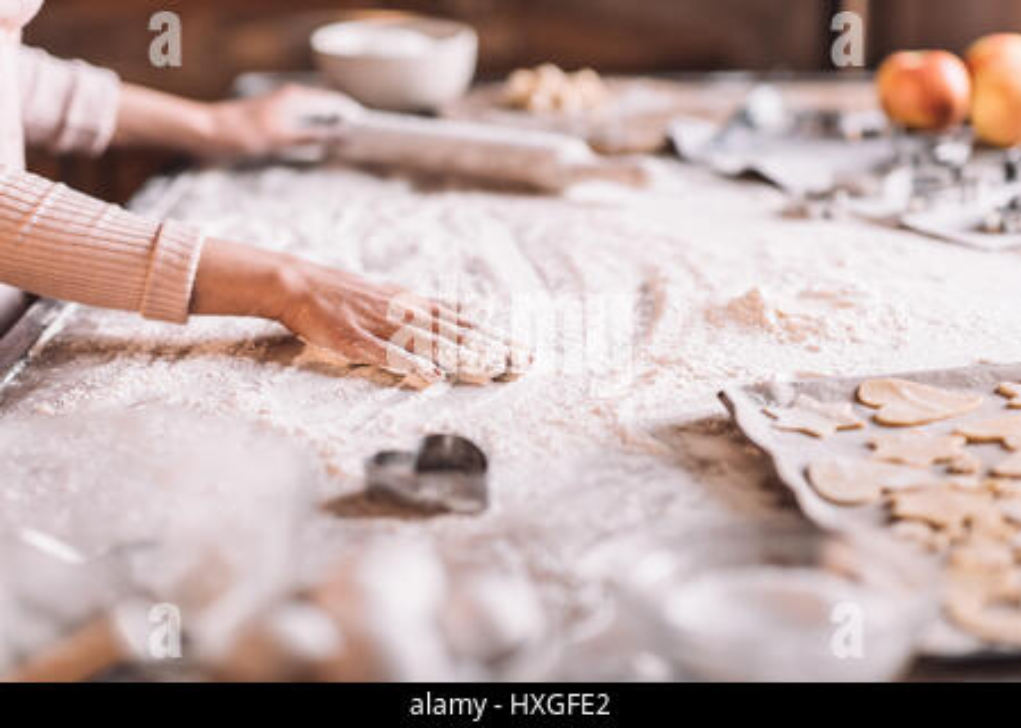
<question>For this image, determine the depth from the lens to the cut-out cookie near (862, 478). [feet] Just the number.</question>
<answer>3.3</answer>
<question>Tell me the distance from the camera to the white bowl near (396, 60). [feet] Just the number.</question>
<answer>5.6</answer>
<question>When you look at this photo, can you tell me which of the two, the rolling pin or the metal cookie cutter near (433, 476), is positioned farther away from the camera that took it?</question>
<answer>rolling pin</answer>
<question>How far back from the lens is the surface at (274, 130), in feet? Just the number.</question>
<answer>5.4</answer>
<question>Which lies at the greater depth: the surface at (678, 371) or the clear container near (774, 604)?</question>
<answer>surface at (678, 371)</answer>
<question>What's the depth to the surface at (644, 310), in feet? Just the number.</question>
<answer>4.2</answer>
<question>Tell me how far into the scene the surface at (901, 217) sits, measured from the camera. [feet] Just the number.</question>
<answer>4.7</answer>
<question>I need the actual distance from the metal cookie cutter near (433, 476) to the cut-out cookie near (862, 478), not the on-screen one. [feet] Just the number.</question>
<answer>0.8</answer>
